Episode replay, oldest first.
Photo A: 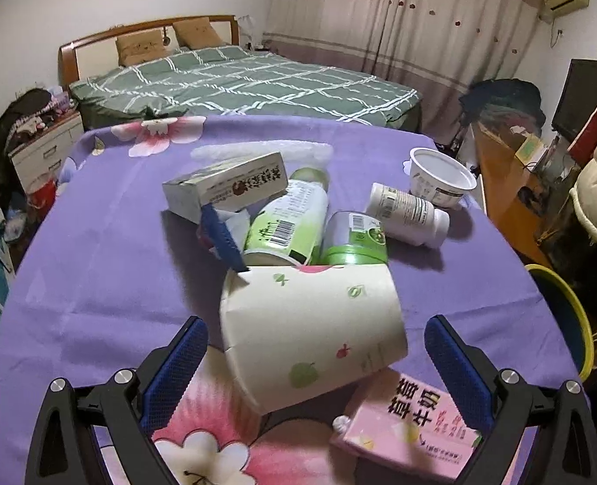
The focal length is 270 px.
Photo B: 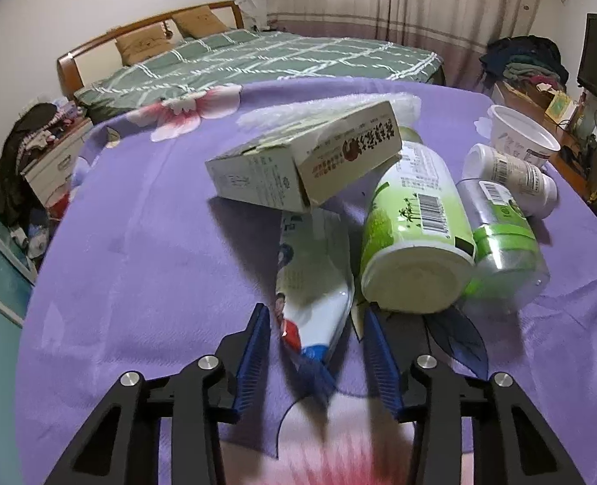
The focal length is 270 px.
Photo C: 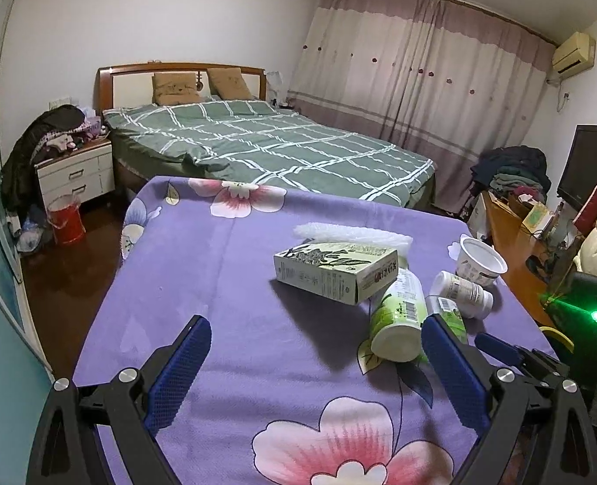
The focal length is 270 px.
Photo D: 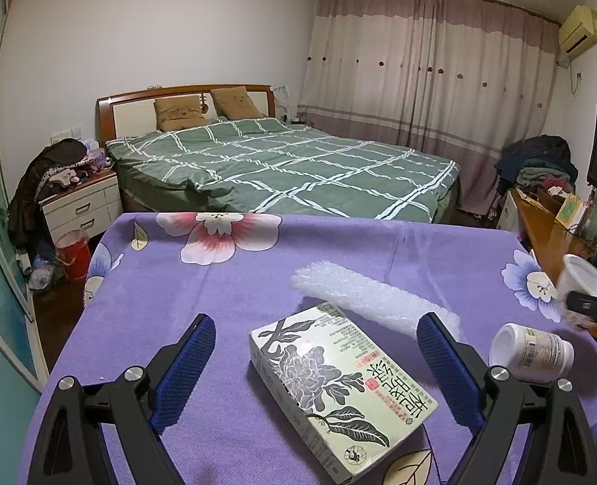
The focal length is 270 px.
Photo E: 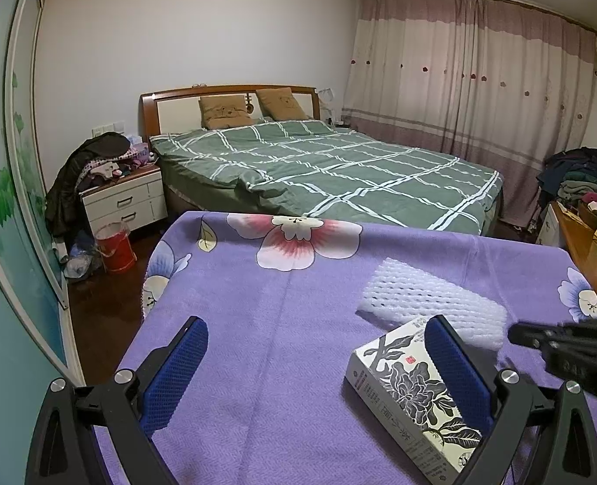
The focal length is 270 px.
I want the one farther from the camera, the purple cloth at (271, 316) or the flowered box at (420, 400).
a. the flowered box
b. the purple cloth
b.
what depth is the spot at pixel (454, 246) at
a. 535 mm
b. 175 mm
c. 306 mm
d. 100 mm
c.
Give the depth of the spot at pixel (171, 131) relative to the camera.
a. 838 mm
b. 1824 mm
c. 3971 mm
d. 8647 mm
b.
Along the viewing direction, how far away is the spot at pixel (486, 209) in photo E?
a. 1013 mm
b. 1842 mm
a.
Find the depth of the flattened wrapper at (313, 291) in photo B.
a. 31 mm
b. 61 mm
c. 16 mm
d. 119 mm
d.
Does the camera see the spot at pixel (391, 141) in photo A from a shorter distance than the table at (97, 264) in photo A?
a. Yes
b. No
b.
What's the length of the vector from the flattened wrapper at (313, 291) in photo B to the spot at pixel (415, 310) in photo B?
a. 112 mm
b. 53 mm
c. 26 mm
b.
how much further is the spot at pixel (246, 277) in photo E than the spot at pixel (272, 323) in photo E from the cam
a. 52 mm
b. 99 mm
a.
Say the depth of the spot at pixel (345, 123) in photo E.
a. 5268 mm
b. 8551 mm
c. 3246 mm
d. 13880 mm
c.
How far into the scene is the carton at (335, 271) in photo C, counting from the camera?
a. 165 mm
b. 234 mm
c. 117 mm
b.
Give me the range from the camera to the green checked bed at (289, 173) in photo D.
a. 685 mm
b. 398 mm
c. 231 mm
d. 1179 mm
d.
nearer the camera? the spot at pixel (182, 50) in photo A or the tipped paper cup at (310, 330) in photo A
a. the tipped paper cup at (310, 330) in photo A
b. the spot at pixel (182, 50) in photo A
a.
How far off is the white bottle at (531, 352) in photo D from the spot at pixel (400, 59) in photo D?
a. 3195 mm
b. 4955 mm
a.
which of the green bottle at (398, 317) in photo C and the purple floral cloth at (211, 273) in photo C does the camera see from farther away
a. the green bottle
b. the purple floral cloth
b.
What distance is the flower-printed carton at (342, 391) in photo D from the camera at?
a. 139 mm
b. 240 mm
a.
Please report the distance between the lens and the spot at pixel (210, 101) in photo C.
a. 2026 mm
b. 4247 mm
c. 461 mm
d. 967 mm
a.
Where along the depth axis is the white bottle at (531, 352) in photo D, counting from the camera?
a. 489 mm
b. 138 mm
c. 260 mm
b.
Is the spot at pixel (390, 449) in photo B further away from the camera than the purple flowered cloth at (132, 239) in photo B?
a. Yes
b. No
b.
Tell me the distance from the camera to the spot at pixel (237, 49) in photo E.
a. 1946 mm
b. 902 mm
a.
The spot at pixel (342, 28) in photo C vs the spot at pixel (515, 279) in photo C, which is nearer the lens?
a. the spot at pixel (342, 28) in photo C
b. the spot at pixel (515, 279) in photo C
b.
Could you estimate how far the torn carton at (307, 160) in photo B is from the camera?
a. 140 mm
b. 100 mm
b.
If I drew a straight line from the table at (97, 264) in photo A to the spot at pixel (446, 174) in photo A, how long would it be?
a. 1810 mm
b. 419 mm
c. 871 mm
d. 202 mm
b.
